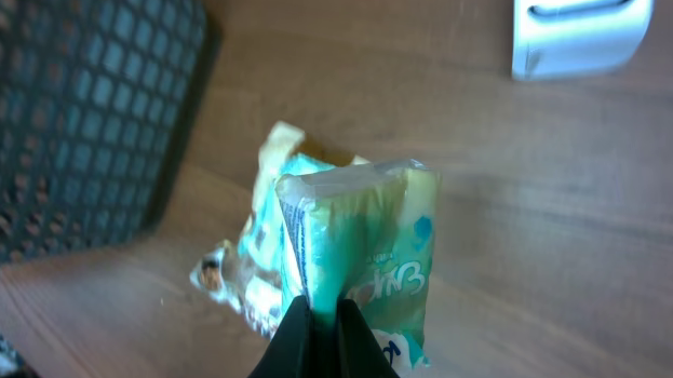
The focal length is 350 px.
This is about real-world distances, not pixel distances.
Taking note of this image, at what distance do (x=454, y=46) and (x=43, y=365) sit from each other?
793 millimetres

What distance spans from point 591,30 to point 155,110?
446 millimetres

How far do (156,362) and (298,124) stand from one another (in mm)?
386

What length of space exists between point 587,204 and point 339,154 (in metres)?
0.242

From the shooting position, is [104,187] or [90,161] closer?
[90,161]

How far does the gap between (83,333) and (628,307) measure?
0.709 m

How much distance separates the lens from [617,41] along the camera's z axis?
266 millimetres

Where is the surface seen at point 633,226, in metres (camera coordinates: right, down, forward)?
(0.246, 0.031, 0.287)

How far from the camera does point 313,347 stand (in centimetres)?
8.2

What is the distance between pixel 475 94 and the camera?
0.348 metres

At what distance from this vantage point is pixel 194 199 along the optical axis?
487 mm

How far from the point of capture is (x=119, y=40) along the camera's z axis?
1.172 feet

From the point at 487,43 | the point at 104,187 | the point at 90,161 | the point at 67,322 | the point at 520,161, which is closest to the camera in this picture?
the point at 520,161

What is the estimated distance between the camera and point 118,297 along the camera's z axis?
530 millimetres

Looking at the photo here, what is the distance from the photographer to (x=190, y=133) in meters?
0.499

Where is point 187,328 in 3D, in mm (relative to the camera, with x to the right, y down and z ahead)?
(-200, 188, 469)

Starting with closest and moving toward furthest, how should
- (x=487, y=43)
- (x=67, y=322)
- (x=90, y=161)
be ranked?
(x=487, y=43)
(x=90, y=161)
(x=67, y=322)

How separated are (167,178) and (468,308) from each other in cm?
41.4

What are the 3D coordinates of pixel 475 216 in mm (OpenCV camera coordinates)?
(134, 26, 337)

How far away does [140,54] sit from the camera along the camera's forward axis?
38.3cm

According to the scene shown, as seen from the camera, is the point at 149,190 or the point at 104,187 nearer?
the point at 104,187

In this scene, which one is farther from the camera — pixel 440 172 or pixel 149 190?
pixel 149 190

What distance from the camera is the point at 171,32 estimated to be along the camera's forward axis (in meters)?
0.410
